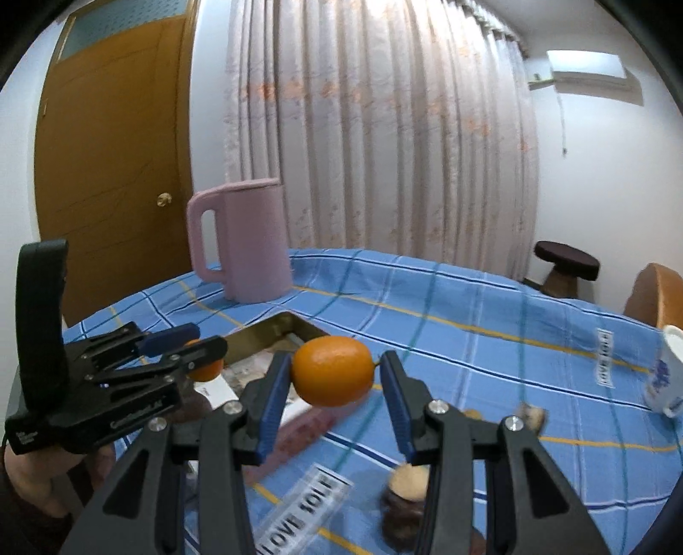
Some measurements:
Prompt: Which is the more faraway one, the spot at pixel 411,222 or the blue checked tablecloth near 470,325?
Response: spot at pixel 411,222

Prompt: Compare the depth of the spot at pixel 163,375 and the spot at pixel 379,144; which is closer to the camera?
Response: spot at pixel 163,375

Prompt: Checking: how far is the blue checked tablecloth near 470,325 from the spot at pixel 411,222 in inches?
Response: 44

